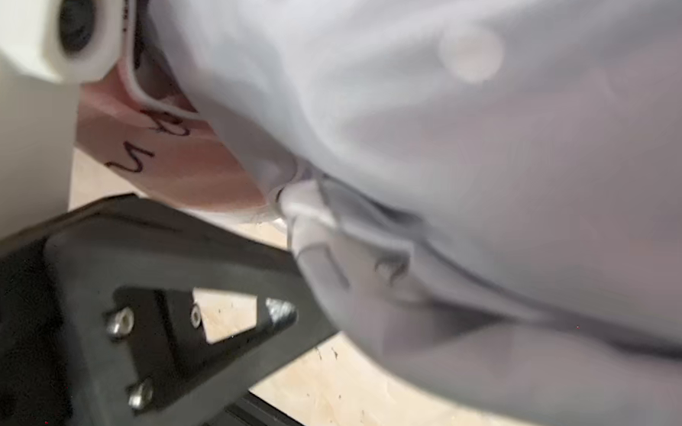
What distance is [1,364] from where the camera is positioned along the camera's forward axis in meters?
0.130

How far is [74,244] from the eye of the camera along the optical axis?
0.448ft

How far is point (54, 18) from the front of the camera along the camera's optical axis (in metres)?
0.135

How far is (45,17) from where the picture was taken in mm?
133

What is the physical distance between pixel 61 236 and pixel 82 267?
10 millimetres

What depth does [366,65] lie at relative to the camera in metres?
0.107

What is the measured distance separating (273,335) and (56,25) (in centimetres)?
9.5

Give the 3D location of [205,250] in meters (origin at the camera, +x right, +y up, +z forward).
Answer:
(-0.037, -0.010, 0.143)

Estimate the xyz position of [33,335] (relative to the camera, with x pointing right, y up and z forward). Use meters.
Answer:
(-0.079, -0.030, 0.137)

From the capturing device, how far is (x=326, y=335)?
5.91 inches

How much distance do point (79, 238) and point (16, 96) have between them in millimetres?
41

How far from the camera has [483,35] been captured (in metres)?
0.094

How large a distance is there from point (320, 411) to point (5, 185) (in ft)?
0.786

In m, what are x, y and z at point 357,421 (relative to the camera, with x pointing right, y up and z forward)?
(0.011, -0.120, 0.313)

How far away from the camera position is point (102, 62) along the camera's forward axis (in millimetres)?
154

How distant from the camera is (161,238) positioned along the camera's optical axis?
0.464 feet
